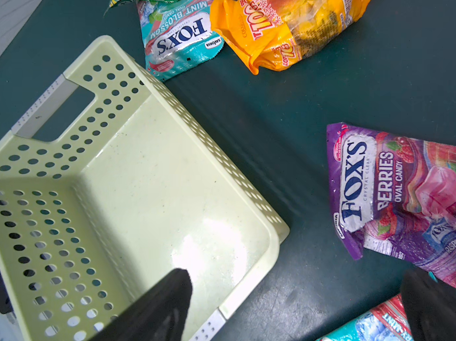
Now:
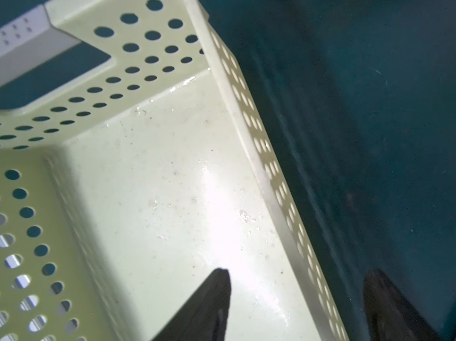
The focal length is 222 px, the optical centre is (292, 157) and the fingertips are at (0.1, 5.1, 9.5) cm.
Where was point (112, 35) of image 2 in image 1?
[92, 79]
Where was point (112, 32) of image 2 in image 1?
[91, 77]
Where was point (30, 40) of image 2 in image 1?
[57, 88]
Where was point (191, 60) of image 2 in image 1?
[137, 90]
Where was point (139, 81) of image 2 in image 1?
[113, 110]
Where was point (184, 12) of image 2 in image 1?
[121, 59]
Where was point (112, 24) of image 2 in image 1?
[90, 73]
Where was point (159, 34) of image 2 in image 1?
[114, 75]
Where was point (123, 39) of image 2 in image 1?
[97, 81]
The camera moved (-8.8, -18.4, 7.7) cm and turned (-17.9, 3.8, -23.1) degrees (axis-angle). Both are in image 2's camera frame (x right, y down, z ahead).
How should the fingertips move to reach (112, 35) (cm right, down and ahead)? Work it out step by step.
Same point in image 1: (92, 79)
Lens distortion: small
With the camera's turn undone = (92, 79) rotated by (17.9, -3.8, 23.1) degrees = (84, -131)
Disparity in y = -131 - 35 = -166 px
Pixels from centre = -131 - 157 = -288 px
Depth = (focal length · move down - pixels from centre · move ahead) / disparity = (222 · (-18.4) - (-288) · 7.7) / (-166) = (-4084.8 - (-2217.6)) / (-166) = -1867.2 / (-166) = 11.2 cm
Right of the camera ≈ -9.1 cm
Down from the camera ≈ -5.8 cm
Offset = (right, down, depth) - fingertips = (-9.1, -5.8, 11.2) - (0.1, 5.1, 9.5) = (-9.2, -10.9, 1.7) cm
Would the fingertips close on that exact spot? no
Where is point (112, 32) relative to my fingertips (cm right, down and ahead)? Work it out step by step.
Same point in image 1: (91, 77)
Lens distortion: small
With the camera's turn undone = (91, 77) rotated by (17.9, -3.8, 23.1) degrees = (83, -135)
Disparity in y = -135 - 32 = -167 px
Pixels from centre = -135 - 157 = -292 px
Depth = (focal length · move down - pixels from centre · move ahead) / disparity = (222 · (-18.4) - (-292) · 7.7) / (-167) = (-4084.8 - (-2248.4)) / (-167) = -1836.4 / (-167) = 11.0 cm
Right of the camera ≈ -9.0 cm
Down from the camera ≈ -5.8 cm
Offset = (right, down, depth) - fingertips = (-9.0, -5.8, 11.0) - (0.1, 5.1, 9.5) = (-9.1, -10.9, 1.5) cm
Would the fingertips close on that exact spot? no
